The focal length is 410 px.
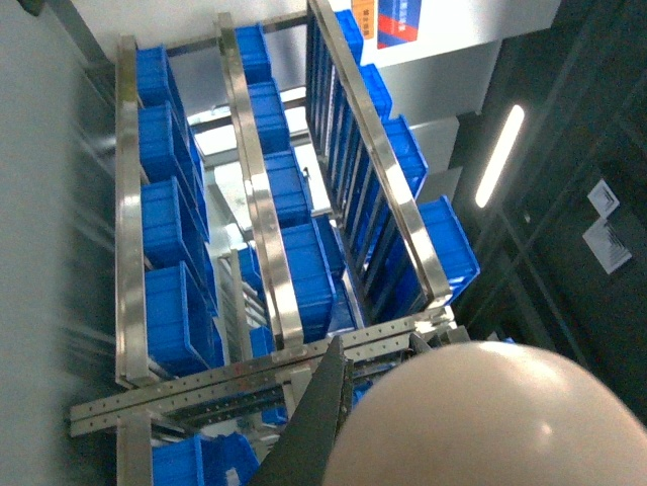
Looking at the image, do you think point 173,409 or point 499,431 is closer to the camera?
point 499,431

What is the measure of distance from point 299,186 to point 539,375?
5.755ft

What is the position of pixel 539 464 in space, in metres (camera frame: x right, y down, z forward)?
(0.031, 0.032, 0.060)

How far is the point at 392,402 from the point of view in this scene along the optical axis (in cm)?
7.5

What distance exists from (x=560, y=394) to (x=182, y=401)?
1.645 meters

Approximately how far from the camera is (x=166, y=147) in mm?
1962

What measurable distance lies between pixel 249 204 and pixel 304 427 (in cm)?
167.6

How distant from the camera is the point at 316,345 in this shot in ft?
5.075

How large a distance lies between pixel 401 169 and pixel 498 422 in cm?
185.2

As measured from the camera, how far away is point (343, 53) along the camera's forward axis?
6.986 ft

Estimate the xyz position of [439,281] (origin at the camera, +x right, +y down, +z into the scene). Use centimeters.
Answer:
(38.1, 10.9, 148.5)

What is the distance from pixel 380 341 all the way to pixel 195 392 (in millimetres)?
722

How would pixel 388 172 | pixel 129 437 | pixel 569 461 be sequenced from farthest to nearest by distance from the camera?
pixel 388 172 > pixel 129 437 > pixel 569 461

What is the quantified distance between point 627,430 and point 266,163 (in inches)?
75.12

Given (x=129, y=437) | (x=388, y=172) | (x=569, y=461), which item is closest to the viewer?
(x=569, y=461)

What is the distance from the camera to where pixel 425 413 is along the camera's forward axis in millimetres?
70

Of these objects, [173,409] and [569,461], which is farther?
[173,409]

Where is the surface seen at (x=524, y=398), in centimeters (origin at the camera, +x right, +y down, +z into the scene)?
(3.2, 2.5, 6.8)

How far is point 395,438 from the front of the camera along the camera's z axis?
0.068 metres

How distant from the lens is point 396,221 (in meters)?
1.654

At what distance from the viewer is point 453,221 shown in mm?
1635

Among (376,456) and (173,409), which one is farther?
(173,409)

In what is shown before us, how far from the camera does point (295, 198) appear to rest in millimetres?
1777
